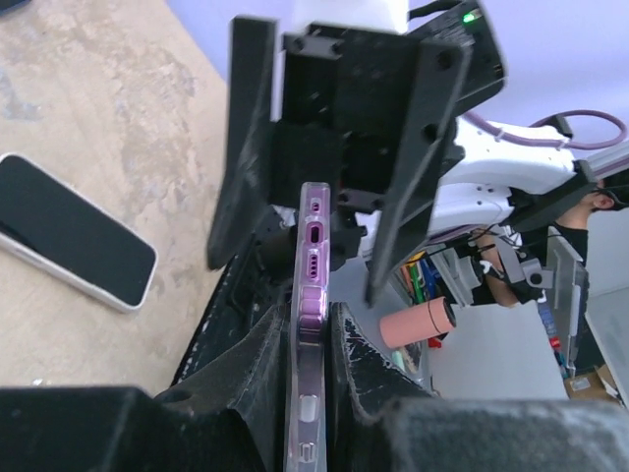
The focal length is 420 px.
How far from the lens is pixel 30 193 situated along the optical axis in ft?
1.104

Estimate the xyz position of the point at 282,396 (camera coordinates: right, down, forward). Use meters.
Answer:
(-0.008, 0.039, 0.101)

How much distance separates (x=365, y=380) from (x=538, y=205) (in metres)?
0.475

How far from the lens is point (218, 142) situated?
610 millimetres

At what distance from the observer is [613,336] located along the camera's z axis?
2.743 meters

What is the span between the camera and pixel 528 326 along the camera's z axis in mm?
2744

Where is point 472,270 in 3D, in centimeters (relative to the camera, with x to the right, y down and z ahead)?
(55.2, 12.2, 144.9)

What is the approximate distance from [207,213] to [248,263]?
79 millimetres

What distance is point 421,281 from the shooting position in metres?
1.070

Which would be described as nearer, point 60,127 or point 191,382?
point 191,382

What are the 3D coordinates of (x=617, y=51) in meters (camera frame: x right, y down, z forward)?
(0.451, -0.274, 0.603)

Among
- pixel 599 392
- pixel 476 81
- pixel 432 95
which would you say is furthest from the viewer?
pixel 599 392

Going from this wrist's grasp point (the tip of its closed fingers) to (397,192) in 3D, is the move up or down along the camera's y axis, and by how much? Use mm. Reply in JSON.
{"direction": "up", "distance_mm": 45}

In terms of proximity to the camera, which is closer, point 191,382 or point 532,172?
point 191,382

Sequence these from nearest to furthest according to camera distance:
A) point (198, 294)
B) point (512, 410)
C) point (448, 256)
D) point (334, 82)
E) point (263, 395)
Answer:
point (512, 410)
point (263, 395)
point (334, 82)
point (198, 294)
point (448, 256)

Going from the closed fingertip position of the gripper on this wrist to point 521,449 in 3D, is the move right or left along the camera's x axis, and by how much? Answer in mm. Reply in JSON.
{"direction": "right", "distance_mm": 16}

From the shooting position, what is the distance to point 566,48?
0.610 meters

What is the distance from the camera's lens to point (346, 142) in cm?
22.0

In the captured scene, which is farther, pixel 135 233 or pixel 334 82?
pixel 135 233

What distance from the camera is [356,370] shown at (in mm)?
84

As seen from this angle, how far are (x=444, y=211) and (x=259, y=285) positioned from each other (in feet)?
0.807

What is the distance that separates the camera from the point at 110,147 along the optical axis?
17.20 inches

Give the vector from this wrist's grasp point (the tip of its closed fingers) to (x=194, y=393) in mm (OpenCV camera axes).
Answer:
(-20, 0, -76)

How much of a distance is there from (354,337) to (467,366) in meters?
2.990

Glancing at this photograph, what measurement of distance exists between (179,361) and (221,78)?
1.539 feet

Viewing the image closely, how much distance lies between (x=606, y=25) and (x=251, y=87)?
0.633 meters

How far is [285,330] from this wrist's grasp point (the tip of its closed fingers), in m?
0.034
